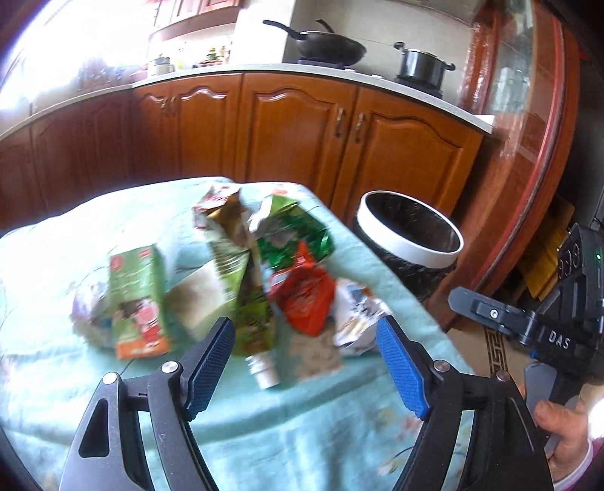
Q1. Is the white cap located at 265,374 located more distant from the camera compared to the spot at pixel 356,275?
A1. no

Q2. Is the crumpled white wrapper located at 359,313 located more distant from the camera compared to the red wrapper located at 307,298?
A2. no

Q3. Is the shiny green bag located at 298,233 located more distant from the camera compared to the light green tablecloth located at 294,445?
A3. yes

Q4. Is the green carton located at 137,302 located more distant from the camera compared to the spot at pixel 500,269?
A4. no

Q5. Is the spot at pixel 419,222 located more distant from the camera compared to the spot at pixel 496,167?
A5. no

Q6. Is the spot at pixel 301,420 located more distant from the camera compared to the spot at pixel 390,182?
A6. no

